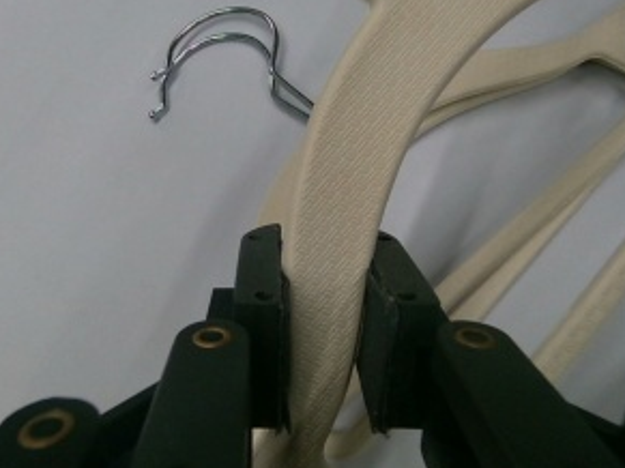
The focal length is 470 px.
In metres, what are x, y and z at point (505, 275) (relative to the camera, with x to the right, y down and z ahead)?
(0.054, 0.012, 0.138)

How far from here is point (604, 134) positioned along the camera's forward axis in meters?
0.150

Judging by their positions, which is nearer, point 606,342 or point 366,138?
point 366,138

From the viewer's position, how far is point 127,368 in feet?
0.478

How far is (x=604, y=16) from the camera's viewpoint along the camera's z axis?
6.45 inches

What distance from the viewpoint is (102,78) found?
19.6 cm

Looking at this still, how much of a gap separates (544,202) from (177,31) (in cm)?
15.9

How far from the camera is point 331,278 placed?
85 millimetres

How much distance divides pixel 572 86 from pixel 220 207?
0.122 meters

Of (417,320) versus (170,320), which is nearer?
(417,320)

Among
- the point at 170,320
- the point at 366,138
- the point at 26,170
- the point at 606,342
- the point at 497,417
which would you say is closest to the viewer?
the point at 497,417

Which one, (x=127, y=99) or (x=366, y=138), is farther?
(x=127, y=99)

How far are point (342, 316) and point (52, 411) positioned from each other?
0.161ft

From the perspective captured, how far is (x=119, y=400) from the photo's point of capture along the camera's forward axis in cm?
14.2

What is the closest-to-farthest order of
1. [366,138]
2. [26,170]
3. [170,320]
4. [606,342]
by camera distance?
[366,138] < [606,342] < [170,320] < [26,170]

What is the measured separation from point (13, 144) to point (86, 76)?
0.044 m

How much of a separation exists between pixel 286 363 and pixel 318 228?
25 mm

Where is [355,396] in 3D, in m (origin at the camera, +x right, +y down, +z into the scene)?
(0.011, 0.041, 0.118)

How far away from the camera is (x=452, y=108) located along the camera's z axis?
15.9 centimetres

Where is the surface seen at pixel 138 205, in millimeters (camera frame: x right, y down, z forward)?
(-65, -11, 168)

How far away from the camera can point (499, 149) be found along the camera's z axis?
15.4cm

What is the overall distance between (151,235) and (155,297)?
24mm

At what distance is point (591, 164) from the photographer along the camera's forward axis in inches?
5.74
